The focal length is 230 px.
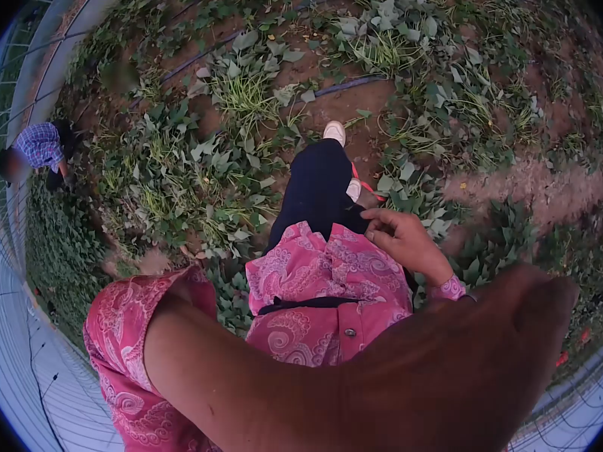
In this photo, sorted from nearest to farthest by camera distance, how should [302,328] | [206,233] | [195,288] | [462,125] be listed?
[195,288]
[302,328]
[462,125]
[206,233]

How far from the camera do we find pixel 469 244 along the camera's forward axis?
94.2 cm

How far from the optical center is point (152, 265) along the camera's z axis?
1566mm

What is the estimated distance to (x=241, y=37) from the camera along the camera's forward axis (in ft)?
2.351

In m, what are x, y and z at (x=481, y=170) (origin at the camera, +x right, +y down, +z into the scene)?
(0.822, -0.254, 0.802)

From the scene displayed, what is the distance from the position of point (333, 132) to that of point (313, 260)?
628 mm

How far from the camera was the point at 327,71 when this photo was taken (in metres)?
0.798

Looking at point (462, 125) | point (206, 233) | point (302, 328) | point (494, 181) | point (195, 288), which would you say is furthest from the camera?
point (206, 233)

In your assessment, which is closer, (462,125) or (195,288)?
(195,288)

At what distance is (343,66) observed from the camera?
774 mm

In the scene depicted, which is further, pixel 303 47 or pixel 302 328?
pixel 303 47

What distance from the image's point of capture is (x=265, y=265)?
45.4 cm

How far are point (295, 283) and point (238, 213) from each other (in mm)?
815

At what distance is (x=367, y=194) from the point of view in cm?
105.9

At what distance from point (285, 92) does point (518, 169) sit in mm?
1244

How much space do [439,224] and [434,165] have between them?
0.280 meters

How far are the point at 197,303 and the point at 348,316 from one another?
0.545ft

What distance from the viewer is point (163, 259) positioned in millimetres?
1511

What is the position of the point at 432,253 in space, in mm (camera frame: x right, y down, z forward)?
(179, 38, 279)

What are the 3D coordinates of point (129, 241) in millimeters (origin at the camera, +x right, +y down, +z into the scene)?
(-1281, 117, 1369)

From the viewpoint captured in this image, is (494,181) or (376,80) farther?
(494,181)

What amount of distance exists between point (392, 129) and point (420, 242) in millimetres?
661

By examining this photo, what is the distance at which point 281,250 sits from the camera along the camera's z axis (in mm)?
443
